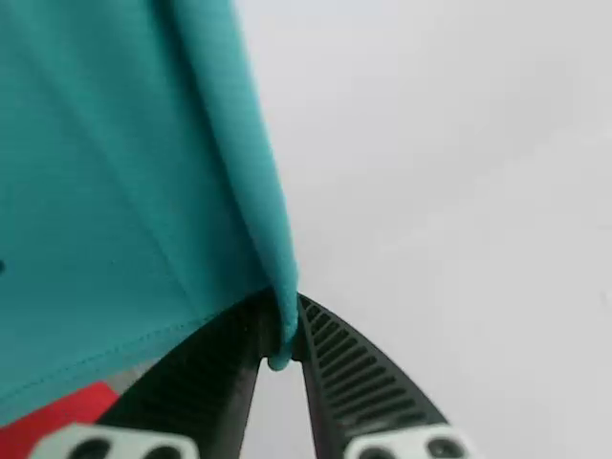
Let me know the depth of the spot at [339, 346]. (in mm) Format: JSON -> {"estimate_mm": 106}
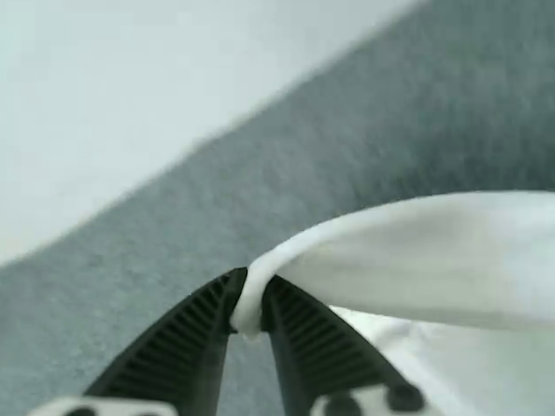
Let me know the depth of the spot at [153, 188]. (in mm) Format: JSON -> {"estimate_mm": 460}
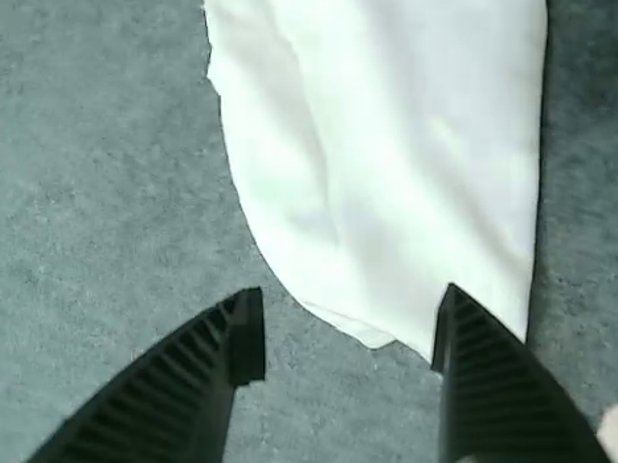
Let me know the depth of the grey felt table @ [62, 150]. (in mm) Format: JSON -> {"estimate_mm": 391}
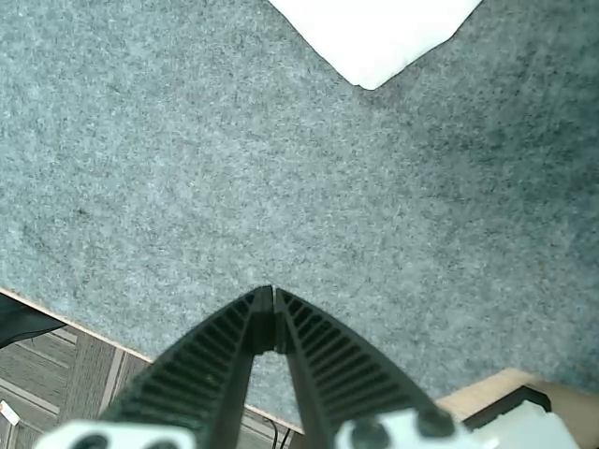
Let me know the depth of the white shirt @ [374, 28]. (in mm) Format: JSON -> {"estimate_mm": 207}
